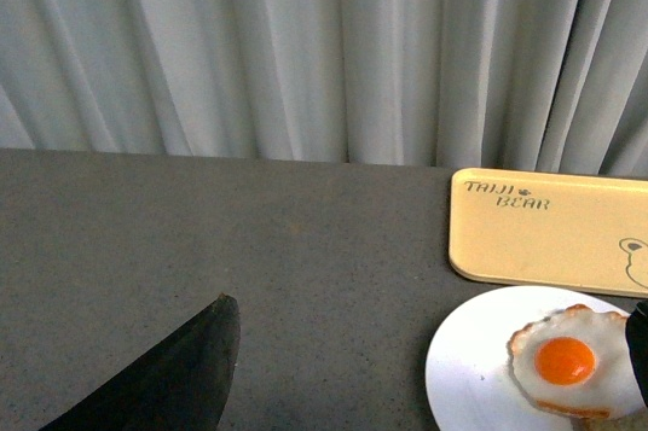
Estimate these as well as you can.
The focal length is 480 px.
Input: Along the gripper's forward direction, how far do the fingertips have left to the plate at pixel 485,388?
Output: ~18 cm
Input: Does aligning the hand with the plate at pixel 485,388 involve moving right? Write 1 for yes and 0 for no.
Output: 1
